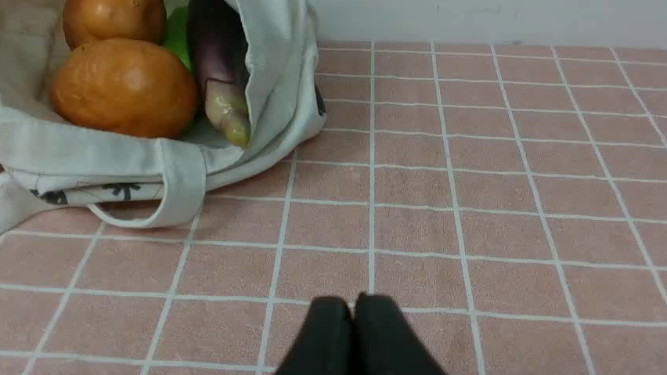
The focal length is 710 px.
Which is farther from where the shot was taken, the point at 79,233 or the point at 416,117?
the point at 416,117

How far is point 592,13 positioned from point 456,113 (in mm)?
158

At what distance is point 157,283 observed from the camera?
35.3 centimetres

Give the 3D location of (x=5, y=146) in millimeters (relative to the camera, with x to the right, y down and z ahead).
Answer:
(-159, -20, 344)

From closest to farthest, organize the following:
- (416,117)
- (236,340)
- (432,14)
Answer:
(236,340), (416,117), (432,14)

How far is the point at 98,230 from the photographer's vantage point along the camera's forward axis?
38.3 cm

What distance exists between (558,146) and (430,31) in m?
0.17

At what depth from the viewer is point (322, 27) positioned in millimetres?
570

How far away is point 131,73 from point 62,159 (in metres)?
0.07

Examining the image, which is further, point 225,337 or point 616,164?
point 616,164

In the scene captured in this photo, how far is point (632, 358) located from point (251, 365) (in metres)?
0.17

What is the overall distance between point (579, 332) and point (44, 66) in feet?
1.16

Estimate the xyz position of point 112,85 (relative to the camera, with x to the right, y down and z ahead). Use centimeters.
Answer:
(-12.2, -5.6, 38.9)

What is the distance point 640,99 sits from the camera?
1.626 ft

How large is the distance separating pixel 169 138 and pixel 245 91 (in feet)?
0.21

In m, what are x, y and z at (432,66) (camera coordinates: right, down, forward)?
(0.074, -0.091, 0.532)

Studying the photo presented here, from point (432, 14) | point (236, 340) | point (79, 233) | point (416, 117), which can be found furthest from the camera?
point (432, 14)

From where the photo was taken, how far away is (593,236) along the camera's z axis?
0.38m

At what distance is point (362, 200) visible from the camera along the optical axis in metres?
0.41

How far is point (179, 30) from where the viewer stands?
46.0 cm

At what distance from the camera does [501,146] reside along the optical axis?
0.45 meters

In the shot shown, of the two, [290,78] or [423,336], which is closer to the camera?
[423,336]

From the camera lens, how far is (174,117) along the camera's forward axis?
41.1 cm
